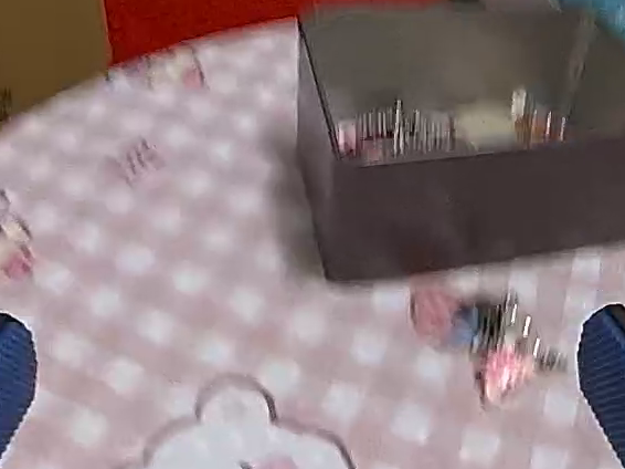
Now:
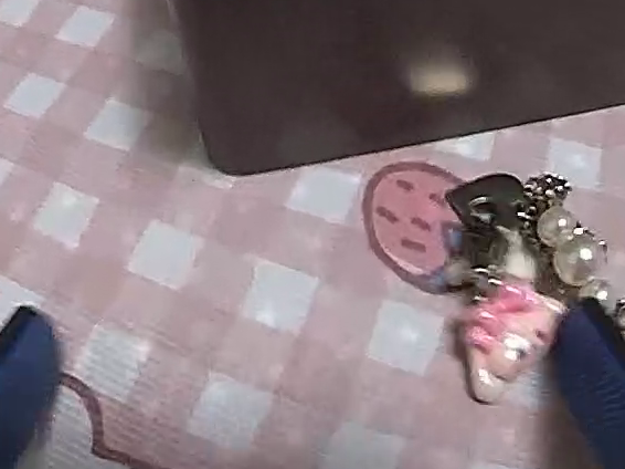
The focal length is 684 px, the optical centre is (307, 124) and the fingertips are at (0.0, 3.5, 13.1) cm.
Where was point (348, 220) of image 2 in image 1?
[402, 312]
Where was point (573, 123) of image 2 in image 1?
[525, 261]
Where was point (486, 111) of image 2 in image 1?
[476, 257]
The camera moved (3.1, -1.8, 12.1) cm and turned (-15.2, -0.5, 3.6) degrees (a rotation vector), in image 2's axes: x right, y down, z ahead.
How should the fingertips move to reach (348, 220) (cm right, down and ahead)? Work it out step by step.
In image 1: (402, 312)
Lens distortion: too large to triangulate
Estimated depth ≈ 13.2 cm
Right of the camera = (x - centre x) × depth / focal length = (348 - 307) × 13.2 / 684 = 0.8 cm
Down from the camera = (y - centre y) × depth / focal length = (220 - 124) × 13.2 / 684 = 1.9 cm
From the fingertips = (right, down, depth) - fingertips = (0.8, 1.9, 13.2) - (0.0, 3.5, 13.1) = (0.8, -1.6, 0.1) cm
Between the fingers? maybe
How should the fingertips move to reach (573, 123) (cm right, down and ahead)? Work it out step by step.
In image 1: (525, 261)
Lens distortion: too large to triangulate
Estimated depth ≈ 14.5 cm
Right of the camera ≈ 6.0 cm
Down from the camera ≈ 0.0 cm
From the fingertips = (right, down, depth) - fingertips = (6.0, 0.0, 14.5) - (0.0, 3.5, 13.1) = (6.0, -3.5, 1.4) cm
Between the fingers? no
